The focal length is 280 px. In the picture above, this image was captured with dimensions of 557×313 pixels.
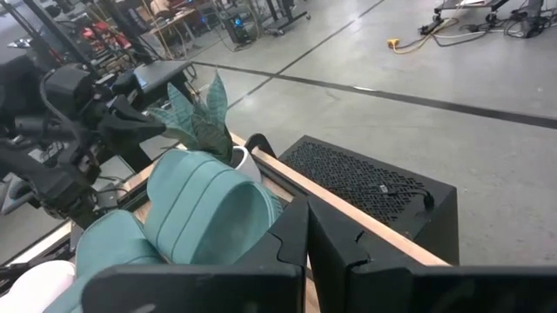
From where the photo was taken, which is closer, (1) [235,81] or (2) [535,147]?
(2) [535,147]

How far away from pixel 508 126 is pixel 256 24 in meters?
4.151

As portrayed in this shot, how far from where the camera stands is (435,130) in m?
1.690

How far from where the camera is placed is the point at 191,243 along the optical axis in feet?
0.740

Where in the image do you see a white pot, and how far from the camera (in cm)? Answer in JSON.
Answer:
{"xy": [239, 158], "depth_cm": 57.0}

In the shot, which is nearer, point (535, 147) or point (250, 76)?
point (535, 147)

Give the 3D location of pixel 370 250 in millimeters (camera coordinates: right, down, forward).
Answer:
(21, 21, 65)

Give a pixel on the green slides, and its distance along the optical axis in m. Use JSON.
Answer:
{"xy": [209, 209], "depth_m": 0.228}

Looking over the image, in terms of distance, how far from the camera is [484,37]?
223.9 centimetres

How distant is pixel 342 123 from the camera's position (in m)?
2.118

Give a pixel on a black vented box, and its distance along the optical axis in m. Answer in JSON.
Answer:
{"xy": [374, 182], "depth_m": 0.821}

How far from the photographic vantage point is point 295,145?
1.116 m

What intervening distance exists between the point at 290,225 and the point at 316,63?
3.235 m

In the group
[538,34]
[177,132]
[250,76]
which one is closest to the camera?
[177,132]

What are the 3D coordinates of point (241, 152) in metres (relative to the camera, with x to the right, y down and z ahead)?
(-0.074, -0.010, 0.571)

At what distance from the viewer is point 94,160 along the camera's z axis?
377 mm

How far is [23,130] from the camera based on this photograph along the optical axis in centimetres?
39.5

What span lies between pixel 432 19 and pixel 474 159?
2043 millimetres

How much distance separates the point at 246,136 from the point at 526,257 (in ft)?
6.476

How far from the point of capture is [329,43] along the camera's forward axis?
339.6 cm
